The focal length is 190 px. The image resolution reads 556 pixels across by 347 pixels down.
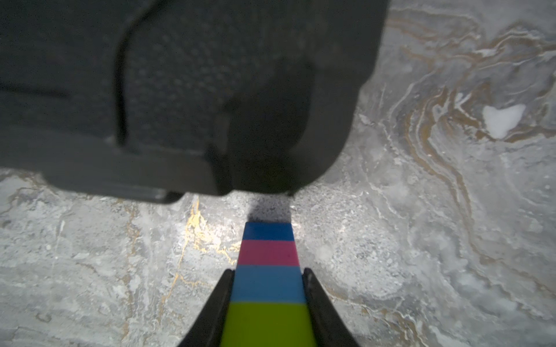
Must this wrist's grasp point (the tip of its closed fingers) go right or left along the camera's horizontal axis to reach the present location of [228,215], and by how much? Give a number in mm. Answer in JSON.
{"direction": "left", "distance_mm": 29}

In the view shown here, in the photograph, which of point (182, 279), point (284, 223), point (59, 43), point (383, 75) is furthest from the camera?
point (182, 279)

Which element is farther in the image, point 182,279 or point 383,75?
point 182,279

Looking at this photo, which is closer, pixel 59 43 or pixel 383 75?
pixel 59 43

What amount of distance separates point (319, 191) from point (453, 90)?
0.09 meters

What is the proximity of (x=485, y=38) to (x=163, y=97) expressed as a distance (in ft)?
0.51

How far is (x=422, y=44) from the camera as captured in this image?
10.2cm

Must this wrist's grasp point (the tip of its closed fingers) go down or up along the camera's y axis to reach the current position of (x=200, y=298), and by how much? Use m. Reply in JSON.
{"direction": "down", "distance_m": 0.047}

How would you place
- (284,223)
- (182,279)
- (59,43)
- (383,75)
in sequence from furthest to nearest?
(182,279) → (284,223) → (383,75) → (59,43)

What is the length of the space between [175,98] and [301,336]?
0.252 feet

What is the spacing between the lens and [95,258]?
15.1 cm

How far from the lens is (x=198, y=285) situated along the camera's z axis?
15.4 centimetres

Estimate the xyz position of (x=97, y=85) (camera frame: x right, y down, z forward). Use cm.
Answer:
(-3.5, -1.6, 4.0)

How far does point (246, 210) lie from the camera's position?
0.437ft

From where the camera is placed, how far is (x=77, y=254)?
0.15 meters

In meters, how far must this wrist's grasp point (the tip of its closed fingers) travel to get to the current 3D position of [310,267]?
0.06

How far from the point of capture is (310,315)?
0.07 meters

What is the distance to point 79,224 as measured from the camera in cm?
14.3

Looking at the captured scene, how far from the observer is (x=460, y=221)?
0.419 feet

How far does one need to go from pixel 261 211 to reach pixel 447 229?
4.90 inches

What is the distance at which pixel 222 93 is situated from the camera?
1.51 inches

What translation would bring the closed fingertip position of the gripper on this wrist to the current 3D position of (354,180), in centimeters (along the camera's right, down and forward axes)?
(5.3, -4.5, 2.9)

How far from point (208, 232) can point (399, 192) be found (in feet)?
0.43

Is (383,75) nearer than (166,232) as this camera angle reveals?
Yes

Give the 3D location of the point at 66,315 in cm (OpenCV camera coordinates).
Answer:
(-17.9, 12.0, 17.1)

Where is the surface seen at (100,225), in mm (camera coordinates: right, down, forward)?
(-124, 38, 142)
